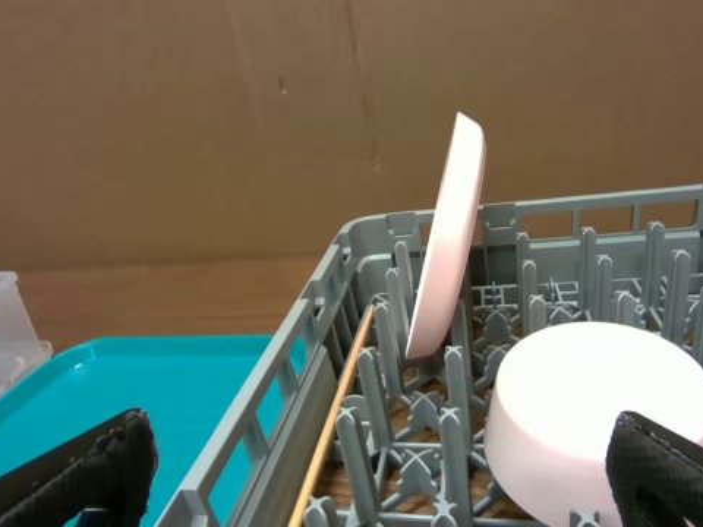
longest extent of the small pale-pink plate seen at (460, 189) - 14.9 cm.
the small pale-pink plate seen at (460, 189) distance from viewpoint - 27.3 cm.
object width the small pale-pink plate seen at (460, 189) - 2.2 cm.
